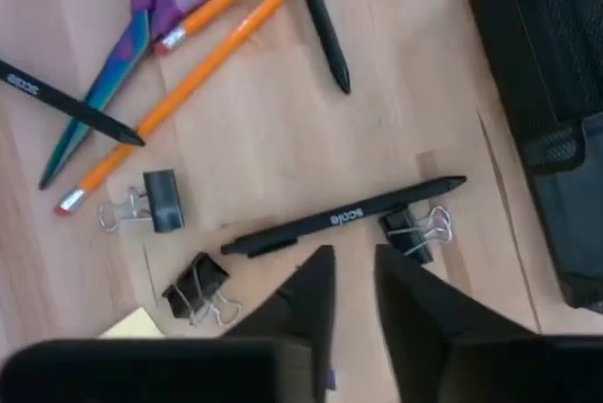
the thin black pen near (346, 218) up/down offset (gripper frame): down by 2.4 cm
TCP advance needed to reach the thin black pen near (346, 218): 9.2 cm
